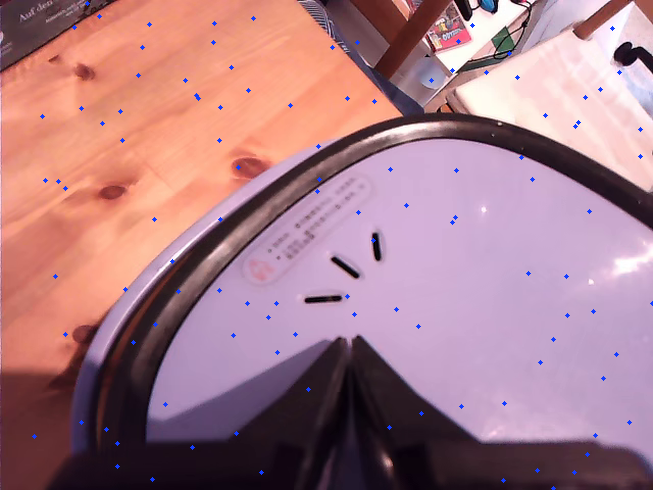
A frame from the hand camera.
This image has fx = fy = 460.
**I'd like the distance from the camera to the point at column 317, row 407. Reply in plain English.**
That's 9.1 cm.

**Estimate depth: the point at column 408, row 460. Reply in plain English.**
That's 6.7 cm.

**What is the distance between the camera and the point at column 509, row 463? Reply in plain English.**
The camera is 5.3 cm from the point at column 509, row 463.

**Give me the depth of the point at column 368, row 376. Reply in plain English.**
It's 10.4 cm away.

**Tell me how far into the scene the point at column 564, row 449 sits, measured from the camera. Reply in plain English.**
5.6 cm from the camera.

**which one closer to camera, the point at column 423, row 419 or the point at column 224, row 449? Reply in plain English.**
The point at column 224, row 449 is nearer the lens.

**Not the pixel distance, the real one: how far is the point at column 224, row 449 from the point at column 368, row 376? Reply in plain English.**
Estimated: 5.2 cm.

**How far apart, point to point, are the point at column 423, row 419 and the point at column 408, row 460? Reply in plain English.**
My estimate is 2.0 cm.

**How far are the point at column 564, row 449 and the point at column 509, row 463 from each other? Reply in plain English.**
Around 0.8 cm.

